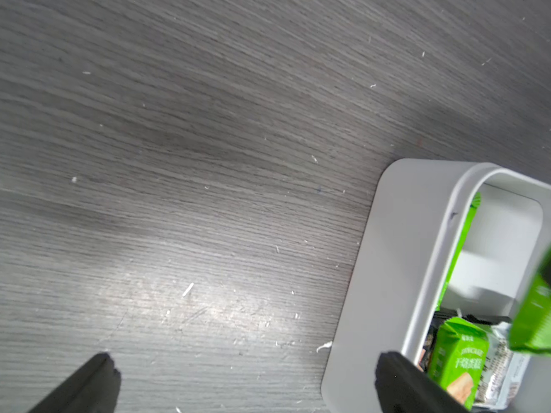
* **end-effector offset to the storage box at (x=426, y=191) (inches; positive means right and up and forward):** 4.1, 1.2, 3.2
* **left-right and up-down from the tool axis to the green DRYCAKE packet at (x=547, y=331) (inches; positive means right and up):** 6.5, -1.2
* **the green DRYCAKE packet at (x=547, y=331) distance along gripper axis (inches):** 1.7
